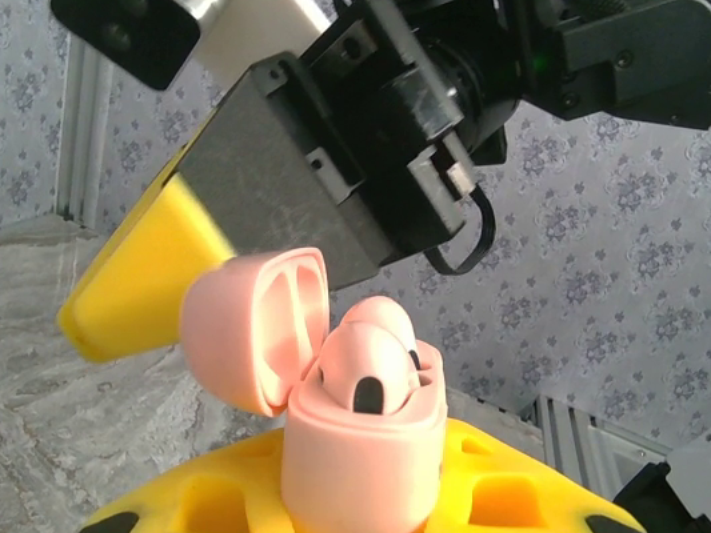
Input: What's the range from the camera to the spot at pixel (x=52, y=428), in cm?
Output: Somewhere near 41.7 cm.
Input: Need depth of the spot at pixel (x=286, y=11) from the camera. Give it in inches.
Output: Estimated at 5.5 in.
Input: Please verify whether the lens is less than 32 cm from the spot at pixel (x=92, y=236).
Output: No
